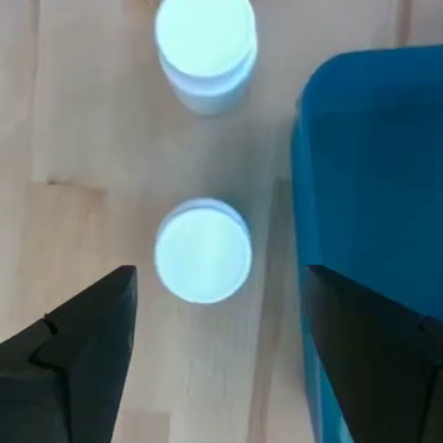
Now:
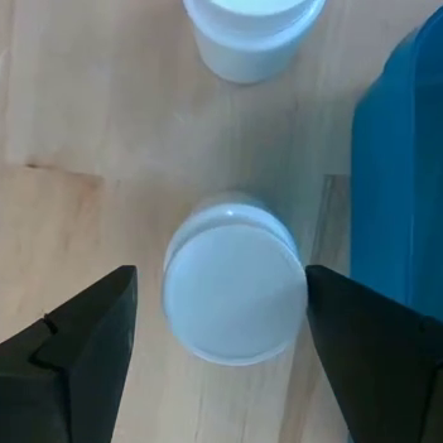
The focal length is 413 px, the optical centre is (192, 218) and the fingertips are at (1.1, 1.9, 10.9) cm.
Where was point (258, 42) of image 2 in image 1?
[212, 90]
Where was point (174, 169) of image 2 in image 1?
[159, 181]
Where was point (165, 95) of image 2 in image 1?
[151, 126]
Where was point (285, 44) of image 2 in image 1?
[232, 90]
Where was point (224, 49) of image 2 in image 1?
[191, 96]
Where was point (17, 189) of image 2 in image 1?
[39, 201]
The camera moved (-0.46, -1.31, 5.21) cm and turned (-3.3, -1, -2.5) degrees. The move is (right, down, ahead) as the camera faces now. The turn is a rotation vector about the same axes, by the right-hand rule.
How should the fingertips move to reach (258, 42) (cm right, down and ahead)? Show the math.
Same point in image 1: (212, 90)
Lens distortion: small
Without the rotation = (212, 90) rotated by (3.3, 1, 2.5) degrees = (226, 64)
Parallax in x = 226 − 258 = -32 px
Pixels from centre = 226 − 192 = 34 px
Depth = (focal length × move right − pixels from centre × move ahead) / parallax = (413 × (-0.46) − 34 × 5.21) / (-32) = (-189.98 − 177.14) / (-32) = -367.12 / (-32) = 11.5 cm
Right of the camera = (x − centre x) × depth / focal length = (258 − 192) × 11.5 / 413 = 1.8 cm
Down from the camera = (y − centre y) × depth / focal length = (42 − 218) × 11.5 / 413 = -4.9 cm
From the fingertips = (right, down, depth) − fingertips = (1.8, -4.9, 11.5) − (1.1, 1.9, 10.9) = (0.7, -6.8, 0.6) cm
Between the fingers? no
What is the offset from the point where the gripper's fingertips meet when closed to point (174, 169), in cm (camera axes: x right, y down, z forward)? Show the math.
Same point in image 1: (159, 181)
Lens distortion: small
Without the rotation = (159, 181) rotated by (3.3, 1, 2.5) degrees = (168, 156)
Parallax in y = 156 − 169 = -13 px
Pixels from centre = 156 − 218 = -62 px
Depth = (focal length × move down − pixels from centre × move ahead) / parallax = (413 × (-1.31) − (-62) × 5.21) / (-13) = (-541.03 − (-323.02)) / (-13) = -218.01 / (-13) = 16.8 cm
Right of the camera = (x − centre x) × depth / focal length = (174 − 192) × 16.8 / 413 = -0.7 cm
Down from the camera = (y − centre y) × depth / focal length = (169 − 218) × 16.8 / 413 = -2.0 cm
From the fingertips = (right, down, depth) − fingertips = (-0.7, -2.0, 16.8) − (1.1, 1.9, 10.9) = (-1.8, -3.9, 5.9) cm
Between the fingers? no
